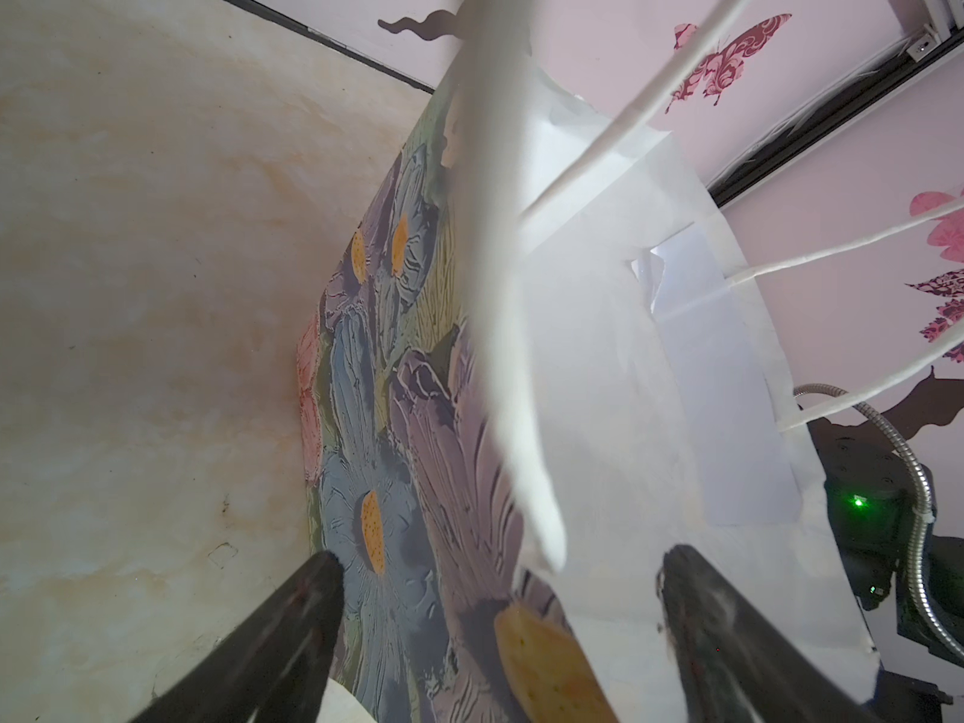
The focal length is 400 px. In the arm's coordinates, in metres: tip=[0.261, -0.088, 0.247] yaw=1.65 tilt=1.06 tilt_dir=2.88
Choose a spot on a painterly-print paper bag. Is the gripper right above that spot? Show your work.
Painterly-print paper bag: at (460, 643)
Going straight down, the gripper lands at: (461, 578)
Offset right in the picture ≈ 0.001 m
Offset up in the picture ≈ -0.014 m
Picture right, in the arm's axes = (cos(yaw), sin(yaw)) = (cos(1.65), sin(1.65)) = (-0.079, 0.997)
Picture up, in the arm's axes = (-sin(yaw), cos(yaw)) = (-0.997, -0.079)
Move = offset right · picture right + offset up · picture up = 0.001 · (-0.079, 0.997) + (-0.014) · (-0.997, -0.079) = (0.014, 0.002) m
Target = tip + move = (0.261, -0.088) + (0.014, 0.002) = (0.275, -0.086) m
Distance to move = √(0.014² + 0.002²) = 0.014 m
Lined up (within 0.02 m)? 0.014 < 0.02, so yes
